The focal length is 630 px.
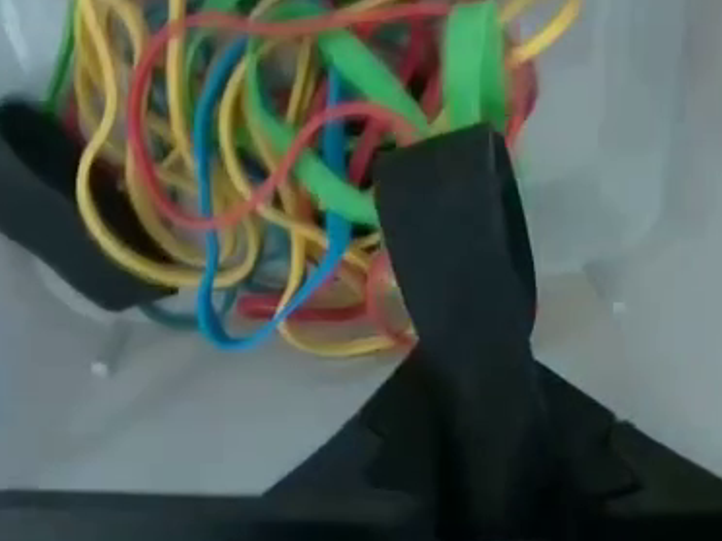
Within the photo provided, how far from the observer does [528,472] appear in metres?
0.074

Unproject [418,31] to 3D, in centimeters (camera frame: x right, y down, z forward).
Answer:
(1.2, -5.0, 12.9)

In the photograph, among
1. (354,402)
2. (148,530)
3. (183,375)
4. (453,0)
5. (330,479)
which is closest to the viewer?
(148,530)

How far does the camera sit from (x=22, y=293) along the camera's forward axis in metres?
0.170

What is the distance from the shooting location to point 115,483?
0.141 m

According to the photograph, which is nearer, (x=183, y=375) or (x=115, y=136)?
(x=115, y=136)

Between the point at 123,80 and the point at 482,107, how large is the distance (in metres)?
0.078

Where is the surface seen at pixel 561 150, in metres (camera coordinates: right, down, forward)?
(0.053, -0.032, 0.163)

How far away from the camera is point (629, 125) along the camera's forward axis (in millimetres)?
159

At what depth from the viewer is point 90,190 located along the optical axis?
0.468 ft

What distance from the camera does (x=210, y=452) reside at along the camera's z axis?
0.471ft

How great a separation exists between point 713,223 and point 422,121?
0.078 metres

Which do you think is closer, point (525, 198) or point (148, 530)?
point (148, 530)

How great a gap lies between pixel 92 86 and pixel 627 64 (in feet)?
0.419

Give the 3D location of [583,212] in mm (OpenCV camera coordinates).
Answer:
(62, -16, 172)

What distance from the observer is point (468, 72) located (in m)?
0.104

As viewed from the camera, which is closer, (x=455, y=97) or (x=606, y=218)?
(x=455, y=97)

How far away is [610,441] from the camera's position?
6.7 centimetres

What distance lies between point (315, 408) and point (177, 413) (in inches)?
1.38

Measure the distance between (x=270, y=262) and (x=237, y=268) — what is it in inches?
0.42

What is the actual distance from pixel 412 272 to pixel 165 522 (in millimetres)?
48

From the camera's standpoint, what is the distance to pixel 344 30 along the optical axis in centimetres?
12.3

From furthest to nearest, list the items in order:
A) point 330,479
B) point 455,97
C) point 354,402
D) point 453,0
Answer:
point 354,402
point 453,0
point 455,97
point 330,479
